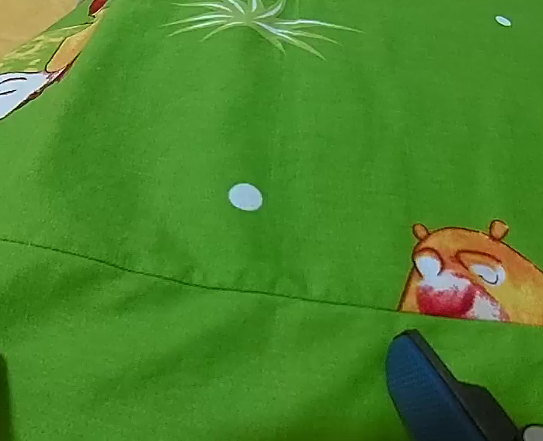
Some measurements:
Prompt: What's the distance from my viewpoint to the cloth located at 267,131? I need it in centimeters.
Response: About 15.7 cm.

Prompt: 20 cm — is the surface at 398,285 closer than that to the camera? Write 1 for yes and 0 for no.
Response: 1

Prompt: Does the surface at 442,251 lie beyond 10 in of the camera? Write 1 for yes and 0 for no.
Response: 0

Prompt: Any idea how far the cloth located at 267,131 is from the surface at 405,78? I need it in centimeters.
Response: 7.1 cm

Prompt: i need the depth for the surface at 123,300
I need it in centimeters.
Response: About 11.6 cm from the camera.

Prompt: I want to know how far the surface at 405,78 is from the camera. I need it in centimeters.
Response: Looks like 18.7 cm.

